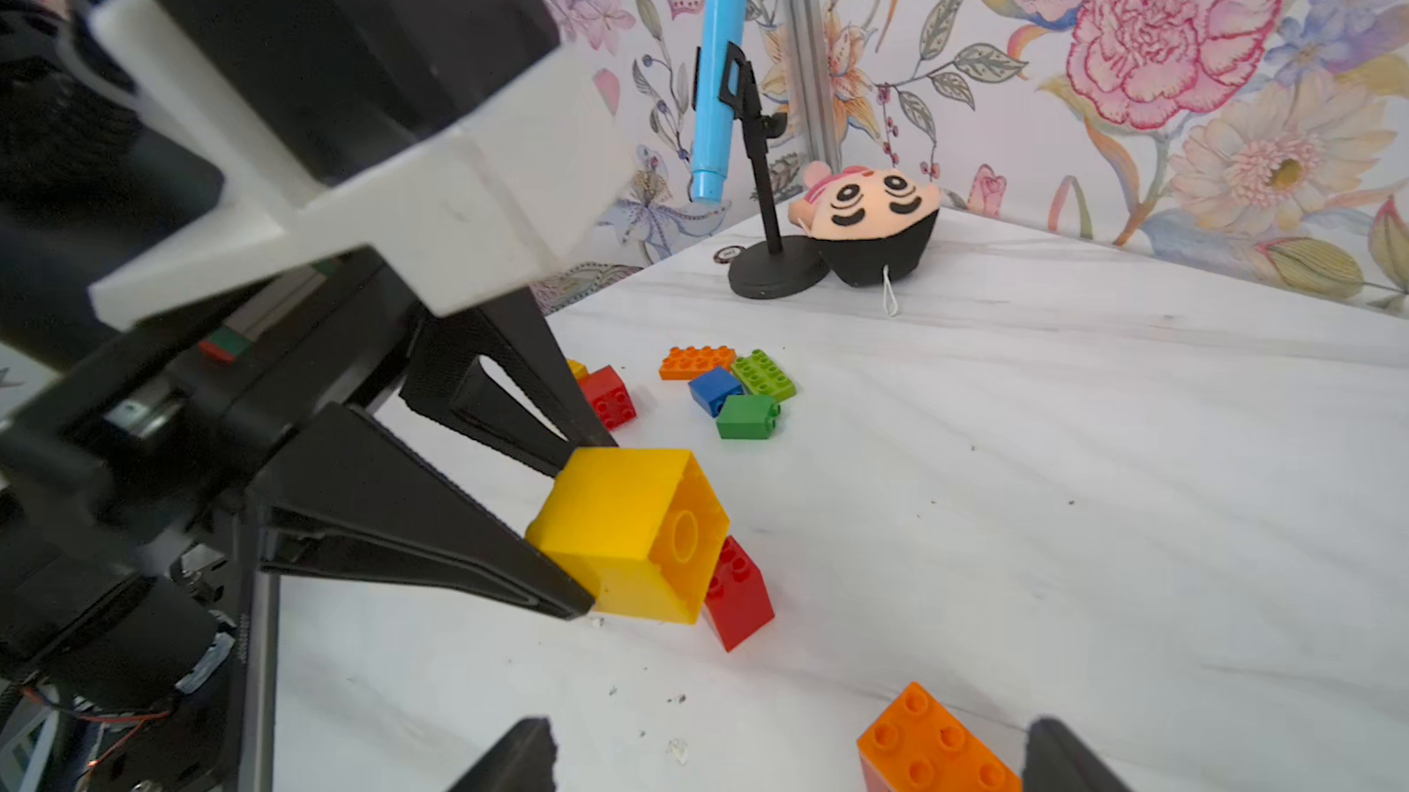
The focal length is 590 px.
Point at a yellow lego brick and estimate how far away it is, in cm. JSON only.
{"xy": [632, 523], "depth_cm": 14.0}
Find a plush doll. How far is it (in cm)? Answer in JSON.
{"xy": [867, 214], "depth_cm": 52.5}
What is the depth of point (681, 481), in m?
0.15
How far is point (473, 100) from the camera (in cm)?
7.0
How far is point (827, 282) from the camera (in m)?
0.61
